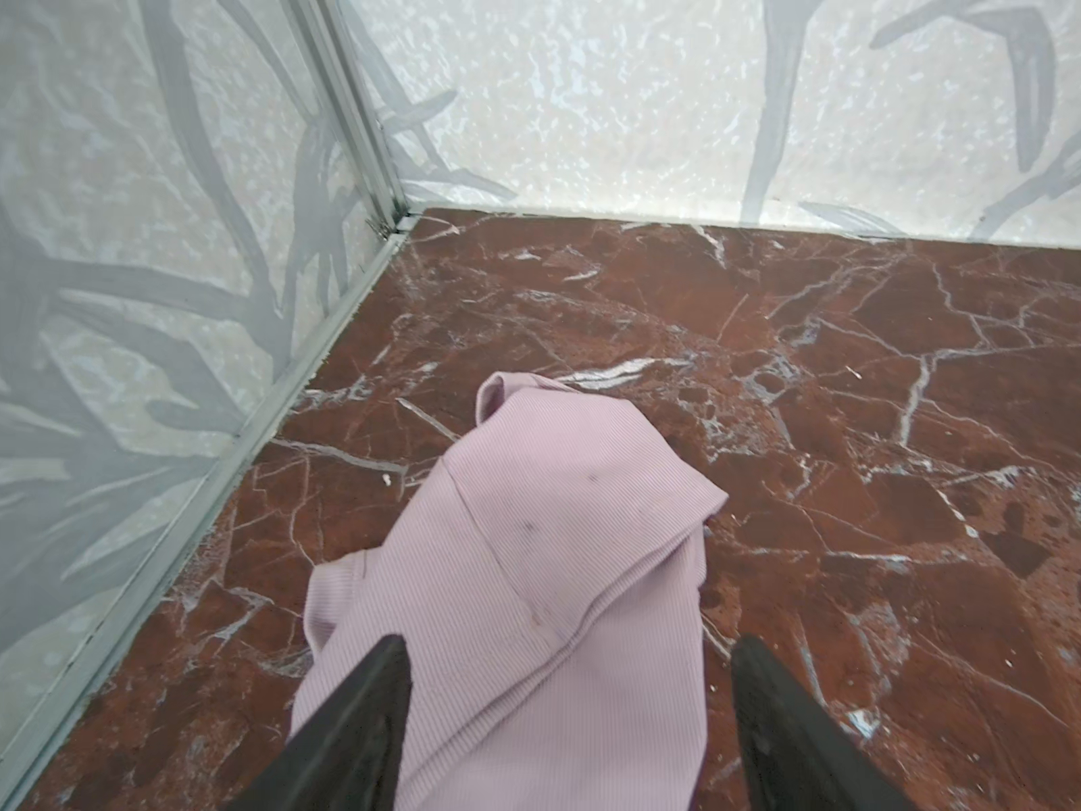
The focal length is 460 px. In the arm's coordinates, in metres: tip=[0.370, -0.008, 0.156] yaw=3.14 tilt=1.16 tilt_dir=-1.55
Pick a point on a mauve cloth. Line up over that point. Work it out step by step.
Mauve cloth: pixel (535, 572)
Spot straight below the gripper: (588, 731)
Error right in the picture ≈ -0.023 m
Error up in the picture ≈ 0.060 m
Picture right, in the arm's axes = (cos(yaw), sin(yaw)) = (cos(3.14), sin(3.14)) = (-1.000, 0.002)
Picture up, in the arm's axes = (-sin(yaw), cos(yaw)) = (-0.002, -1.000)
Move = error right × picture right + error up × picture up = -0.023 × (-1.000, 0.002) + 0.060 × (-0.002, -1.000) = (0.023, -0.060) m
Target = tip + move = (0.370, -0.008) + (0.023, -0.060) = (0.393, -0.068) m
Distance to move = √(0.023² + (-0.060)²) = 0.064 m
Lined up before moving (within 0.02 m)? 0.064 ≥ 0.02, so no
